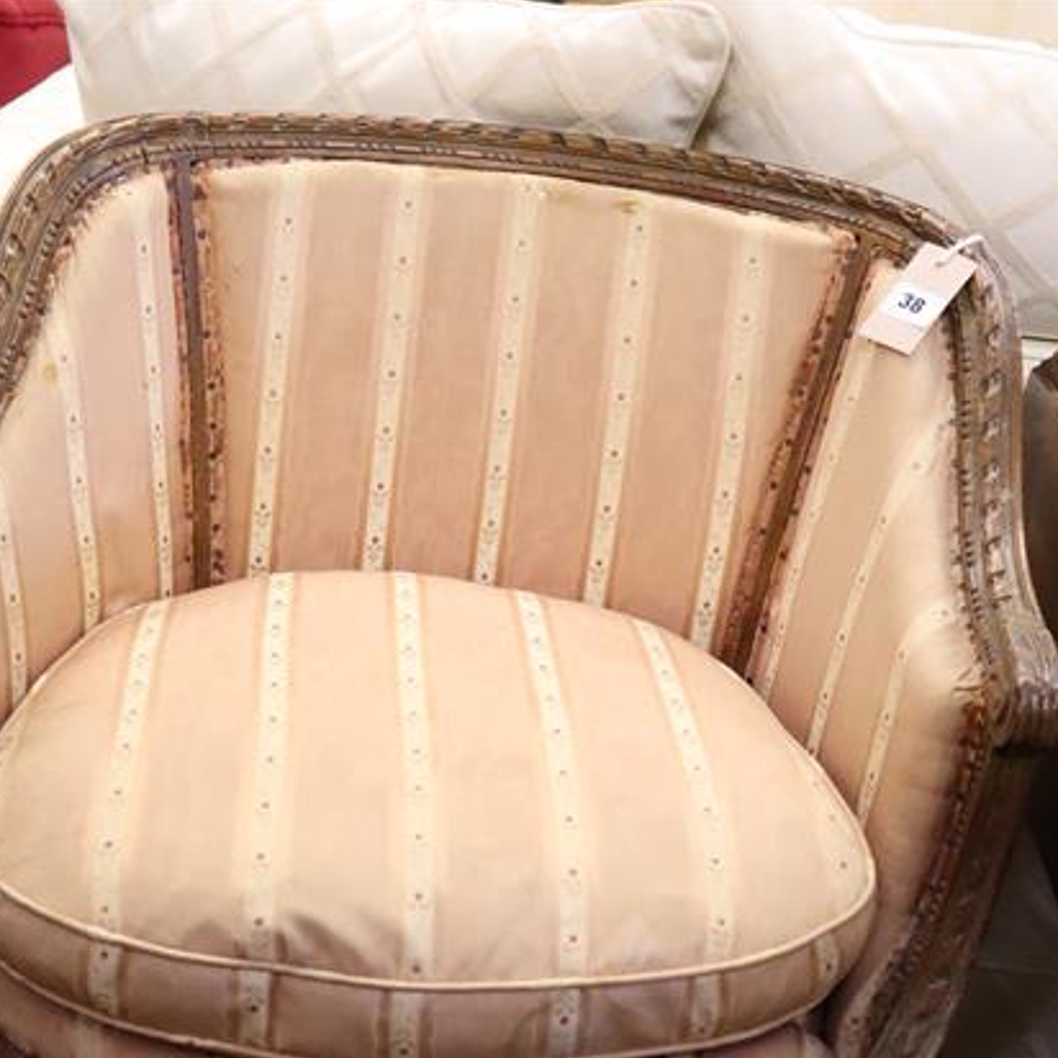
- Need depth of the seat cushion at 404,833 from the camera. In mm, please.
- 1153 mm
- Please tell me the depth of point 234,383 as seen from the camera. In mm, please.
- 1403 mm
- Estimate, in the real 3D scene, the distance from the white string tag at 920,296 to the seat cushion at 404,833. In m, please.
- 0.434 m
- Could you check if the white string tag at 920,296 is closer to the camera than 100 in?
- yes
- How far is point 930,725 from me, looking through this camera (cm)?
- 116.5 cm
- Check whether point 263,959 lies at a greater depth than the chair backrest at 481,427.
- no
